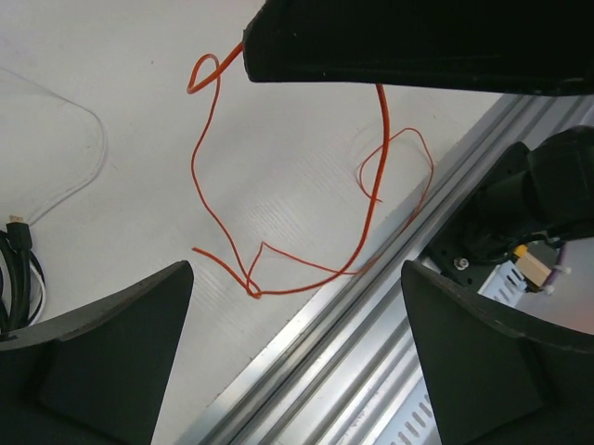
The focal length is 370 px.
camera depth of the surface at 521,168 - 432 mm.
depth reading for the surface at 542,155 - 305 mm.
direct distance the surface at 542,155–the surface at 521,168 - 141 mm.
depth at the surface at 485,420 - 83 mm.
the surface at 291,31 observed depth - 89 mm.
